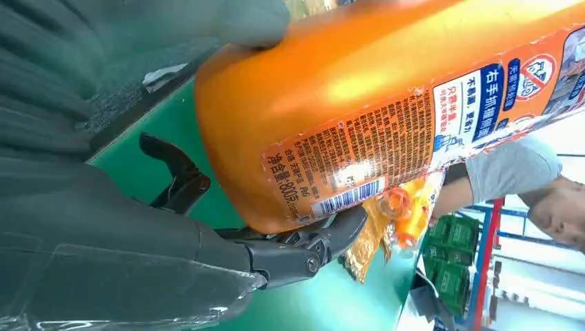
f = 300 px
So which is further, the spot at (x=405, y=243) or the spot at (x=144, y=158)?
Answer: The spot at (x=405, y=243)
Distance of the spot at (x=496, y=39) from the lens?
Answer: Around 109mm
How far does the spot at (x=144, y=158) sit from the spot at (x=350, y=94)?
Answer: Around 170mm
The spot at (x=156, y=101) vs the spot at (x=523, y=22): is the first one nearer the camera?
Answer: No
The spot at (x=455, y=35) is how far from the spot at (x=496, y=39)?
Answer: Around 15mm
Range to the spot at (x=350, y=94)?
Answer: Around 103mm
Estimate the distance from the camera to the spot at (x=455, y=35).
Answer: Around 108mm
I need the actual distance from the spot at (x=156, y=101) to the spot at (x=405, y=243), not the on-screen one.
Answer: Around 538mm
